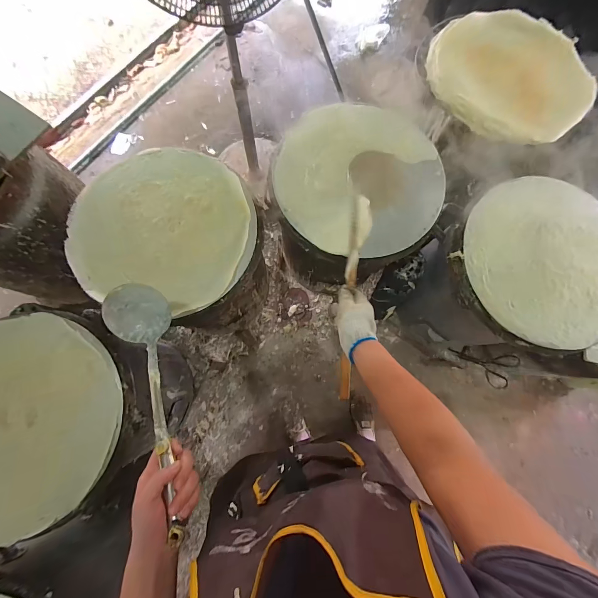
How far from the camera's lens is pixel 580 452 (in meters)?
1.40

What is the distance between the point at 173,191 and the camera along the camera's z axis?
0.67 m

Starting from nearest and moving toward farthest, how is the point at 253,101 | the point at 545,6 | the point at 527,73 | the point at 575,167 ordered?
1. the point at 575,167
2. the point at 527,73
3. the point at 545,6
4. the point at 253,101

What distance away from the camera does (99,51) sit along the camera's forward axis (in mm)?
1944

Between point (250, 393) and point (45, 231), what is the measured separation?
0.95 metres

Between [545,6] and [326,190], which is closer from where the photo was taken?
[326,190]

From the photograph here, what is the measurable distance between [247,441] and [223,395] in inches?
8.78

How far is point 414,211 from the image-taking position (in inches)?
27.15

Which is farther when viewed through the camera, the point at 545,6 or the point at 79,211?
the point at 545,6

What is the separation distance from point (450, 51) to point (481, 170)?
0.38m

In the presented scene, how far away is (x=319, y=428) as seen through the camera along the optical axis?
1.35 meters

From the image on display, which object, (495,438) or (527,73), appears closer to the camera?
(527,73)

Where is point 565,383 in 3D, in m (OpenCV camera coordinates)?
(1.257, 0.396, 1.421)

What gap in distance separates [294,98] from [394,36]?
30.44 inches

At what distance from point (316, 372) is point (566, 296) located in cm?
96.6

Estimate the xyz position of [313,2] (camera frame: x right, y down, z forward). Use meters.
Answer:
(0.098, -1.999, 2.011)

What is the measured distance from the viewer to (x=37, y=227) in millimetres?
702

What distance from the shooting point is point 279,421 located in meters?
1.35

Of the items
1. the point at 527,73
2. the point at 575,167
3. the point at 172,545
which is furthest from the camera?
the point at 527,73

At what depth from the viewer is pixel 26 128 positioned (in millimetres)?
620

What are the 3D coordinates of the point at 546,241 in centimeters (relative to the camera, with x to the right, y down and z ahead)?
(54.9, -12.8, 66.5)

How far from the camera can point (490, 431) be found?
1394 mm

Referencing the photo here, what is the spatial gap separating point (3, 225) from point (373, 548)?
0.86 metres
